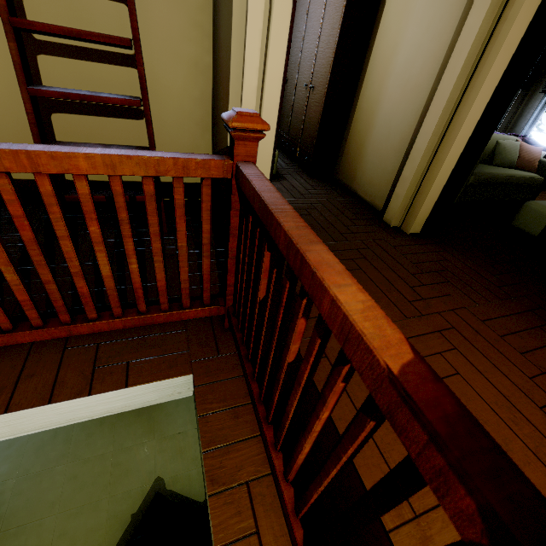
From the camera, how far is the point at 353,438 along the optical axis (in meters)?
0.50

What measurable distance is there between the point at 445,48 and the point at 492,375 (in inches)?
108

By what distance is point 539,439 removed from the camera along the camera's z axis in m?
1.31

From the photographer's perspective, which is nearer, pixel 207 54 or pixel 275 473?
pixel 275 473

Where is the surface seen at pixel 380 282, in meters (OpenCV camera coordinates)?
(0.85, 0.08, 2.16)

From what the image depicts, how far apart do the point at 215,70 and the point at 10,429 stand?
256 cm

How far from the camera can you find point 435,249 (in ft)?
9.06

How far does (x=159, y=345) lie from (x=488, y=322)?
7.21 feet

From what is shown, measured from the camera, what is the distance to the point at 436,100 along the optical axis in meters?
2.42

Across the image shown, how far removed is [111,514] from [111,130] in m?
4.01

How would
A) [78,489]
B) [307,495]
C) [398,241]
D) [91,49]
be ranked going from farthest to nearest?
1. [78,489]
2. [398,241]
3. [91,49]
4. [307,495]

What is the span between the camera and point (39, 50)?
190 cm

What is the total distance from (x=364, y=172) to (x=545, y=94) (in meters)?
7.02

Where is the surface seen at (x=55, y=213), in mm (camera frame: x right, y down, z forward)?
(-760, -207, 952)

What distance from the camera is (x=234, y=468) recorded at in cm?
104

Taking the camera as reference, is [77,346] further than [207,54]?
No

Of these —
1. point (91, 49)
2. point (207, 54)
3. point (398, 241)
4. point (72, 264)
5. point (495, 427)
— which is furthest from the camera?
point (398, 241)

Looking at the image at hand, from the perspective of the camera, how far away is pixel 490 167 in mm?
4125

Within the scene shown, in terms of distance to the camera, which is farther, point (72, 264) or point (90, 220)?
point (72, 264)

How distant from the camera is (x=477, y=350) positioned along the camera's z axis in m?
1.72

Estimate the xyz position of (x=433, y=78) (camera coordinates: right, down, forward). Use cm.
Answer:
(151, -184, 257)

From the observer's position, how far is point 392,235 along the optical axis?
2.89m

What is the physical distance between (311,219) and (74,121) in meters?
2.22
